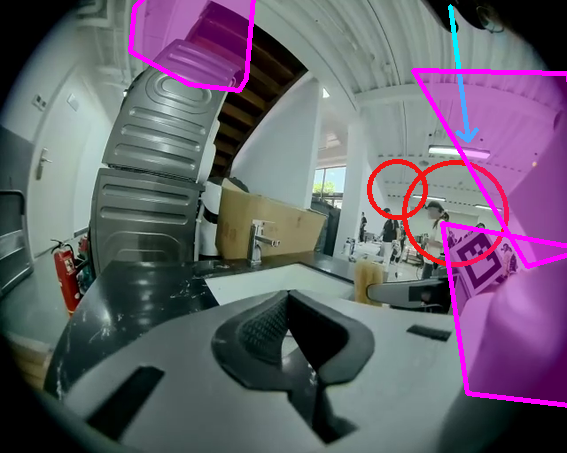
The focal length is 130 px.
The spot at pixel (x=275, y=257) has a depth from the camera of 0.64 m.
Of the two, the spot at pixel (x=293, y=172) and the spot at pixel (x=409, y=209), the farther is the spot at pixel (x=409, y=209).
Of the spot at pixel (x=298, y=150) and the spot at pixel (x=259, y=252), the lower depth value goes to the spot at pixel (x=259, y=252).
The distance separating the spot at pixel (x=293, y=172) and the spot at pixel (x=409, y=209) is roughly 5.97 m.
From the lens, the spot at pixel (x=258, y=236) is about 0.50 m away.
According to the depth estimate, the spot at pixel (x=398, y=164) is 2.46 m from the camera.
